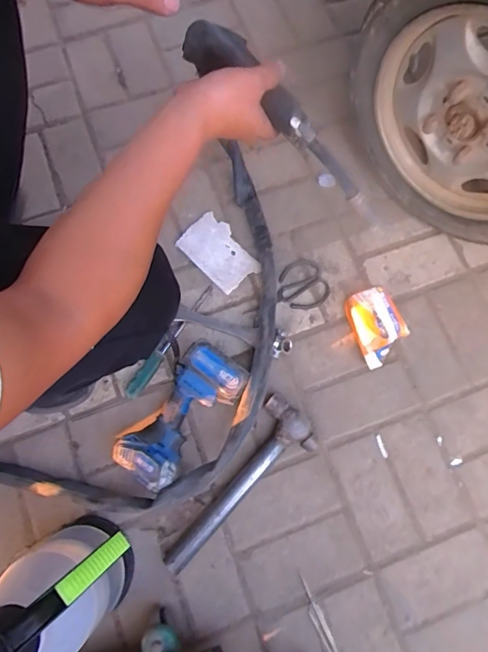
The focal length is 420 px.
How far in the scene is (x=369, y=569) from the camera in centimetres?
68.4

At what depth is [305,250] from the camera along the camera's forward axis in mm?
819

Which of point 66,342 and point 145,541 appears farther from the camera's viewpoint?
point 145,541

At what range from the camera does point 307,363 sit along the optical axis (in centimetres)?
76.1

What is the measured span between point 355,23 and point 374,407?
871 mm

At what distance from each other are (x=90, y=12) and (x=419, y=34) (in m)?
0.764

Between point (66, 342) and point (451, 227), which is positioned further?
point (451, 227)

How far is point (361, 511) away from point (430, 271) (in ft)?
1.494

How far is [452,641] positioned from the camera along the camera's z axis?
0.656 metres

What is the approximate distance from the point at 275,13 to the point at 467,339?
85.1 centimetres

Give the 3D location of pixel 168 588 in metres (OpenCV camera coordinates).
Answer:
(-0.118, 0.411, 0.660)

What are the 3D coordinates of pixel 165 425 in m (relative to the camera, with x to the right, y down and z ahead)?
(-0.129, 0.162, 0.689)

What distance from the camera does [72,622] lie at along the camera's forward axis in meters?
0.490

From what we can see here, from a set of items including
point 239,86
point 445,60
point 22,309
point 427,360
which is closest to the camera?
point 22,309

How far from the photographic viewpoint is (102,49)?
92.3 centimetres

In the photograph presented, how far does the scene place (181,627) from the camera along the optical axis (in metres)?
0.639

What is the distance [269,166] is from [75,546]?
2.424 feet

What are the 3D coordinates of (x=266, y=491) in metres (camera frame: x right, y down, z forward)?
(0.037, 0.275, 0.699)

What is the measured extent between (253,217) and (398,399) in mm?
423

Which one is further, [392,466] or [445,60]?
[392,466]

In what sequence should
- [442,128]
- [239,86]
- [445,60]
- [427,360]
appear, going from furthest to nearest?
[427,360] > [442,128] > [445,60] > [239,86]

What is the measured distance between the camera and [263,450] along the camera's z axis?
70.4 centimetres

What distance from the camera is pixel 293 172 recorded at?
858mm
